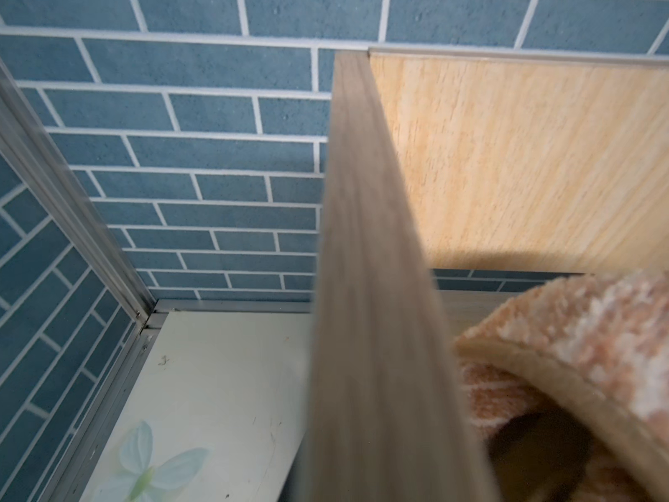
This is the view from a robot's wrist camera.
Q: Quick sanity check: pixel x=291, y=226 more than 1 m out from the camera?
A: No.
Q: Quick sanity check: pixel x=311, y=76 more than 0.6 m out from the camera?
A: No.
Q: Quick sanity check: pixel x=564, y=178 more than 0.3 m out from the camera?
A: No.
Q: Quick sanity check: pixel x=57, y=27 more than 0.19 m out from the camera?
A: Yes.
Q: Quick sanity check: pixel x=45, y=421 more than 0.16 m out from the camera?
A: Yes.
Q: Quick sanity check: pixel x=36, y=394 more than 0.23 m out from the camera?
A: Yes.
